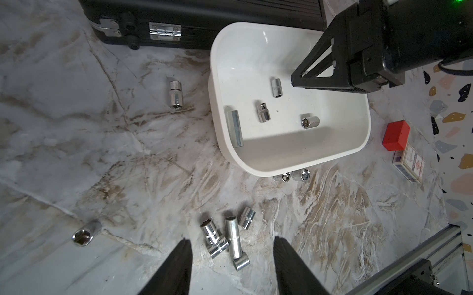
The distance from the small printed carton at (409, 163) to the red block at (395, 135) is 79 mm.
The real-world length of the red block at (395, 135) comes to approximately 65 mm.
The estimated depth of the small printed carton at (409, 163) from the camera is 379 mm.
